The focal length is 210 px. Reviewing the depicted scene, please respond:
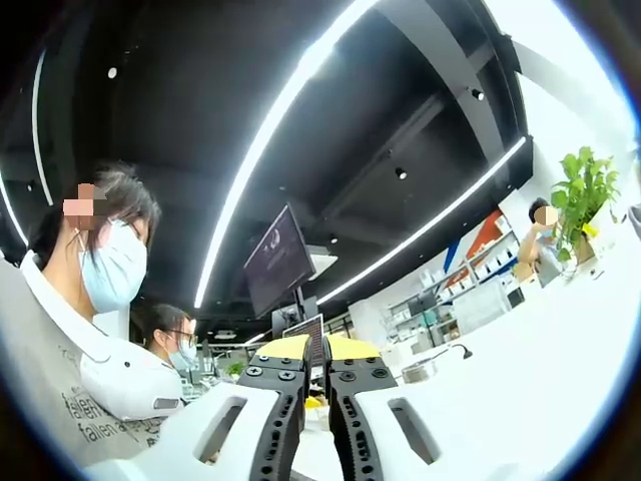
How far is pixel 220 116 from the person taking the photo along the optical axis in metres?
1.874

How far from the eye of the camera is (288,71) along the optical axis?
163.9 centimetres

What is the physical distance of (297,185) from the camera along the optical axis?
2879 mm

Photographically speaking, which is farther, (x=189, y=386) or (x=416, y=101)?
(x=189, y=386)

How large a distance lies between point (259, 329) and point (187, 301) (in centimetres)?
220.8

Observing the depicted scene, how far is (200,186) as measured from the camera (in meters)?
2.504

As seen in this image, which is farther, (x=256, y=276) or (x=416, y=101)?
(x=416, y=101)

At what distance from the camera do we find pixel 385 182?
3080 millimetres

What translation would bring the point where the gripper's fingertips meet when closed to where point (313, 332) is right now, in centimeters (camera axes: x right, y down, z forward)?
(-3.0, 33.6, 72.1)

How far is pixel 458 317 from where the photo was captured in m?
1.281

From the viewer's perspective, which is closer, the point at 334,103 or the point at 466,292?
the point at 334,103

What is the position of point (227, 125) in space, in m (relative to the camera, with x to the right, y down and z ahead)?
(-1.028, -1.310, 1.988)

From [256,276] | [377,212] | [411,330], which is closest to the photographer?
[256,276]

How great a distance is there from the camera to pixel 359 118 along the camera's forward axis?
2.212 metres

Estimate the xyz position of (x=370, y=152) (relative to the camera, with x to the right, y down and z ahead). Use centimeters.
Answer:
(69.7, -119.0, 262.2)

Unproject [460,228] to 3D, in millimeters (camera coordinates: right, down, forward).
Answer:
(3537, -299, 4417)

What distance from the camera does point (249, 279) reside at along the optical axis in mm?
1226

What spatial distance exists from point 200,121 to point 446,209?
4.017m

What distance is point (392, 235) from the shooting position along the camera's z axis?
161.28 inches

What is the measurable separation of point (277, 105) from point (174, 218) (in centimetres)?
246.6

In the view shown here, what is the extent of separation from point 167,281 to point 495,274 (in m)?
7.506

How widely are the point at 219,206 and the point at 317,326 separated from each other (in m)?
2.549

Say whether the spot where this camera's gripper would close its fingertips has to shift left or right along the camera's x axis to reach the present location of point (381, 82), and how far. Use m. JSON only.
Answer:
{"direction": "right", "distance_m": 0.701}

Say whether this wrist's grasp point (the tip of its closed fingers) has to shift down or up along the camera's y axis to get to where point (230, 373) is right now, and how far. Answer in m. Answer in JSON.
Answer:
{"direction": "down", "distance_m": 2.011}

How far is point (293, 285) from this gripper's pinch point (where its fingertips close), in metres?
0.776

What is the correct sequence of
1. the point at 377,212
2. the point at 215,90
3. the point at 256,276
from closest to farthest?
the point at 256,276 < the point at 215,90 < the point at 377,212

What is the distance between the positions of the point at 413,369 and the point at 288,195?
9.571 feet
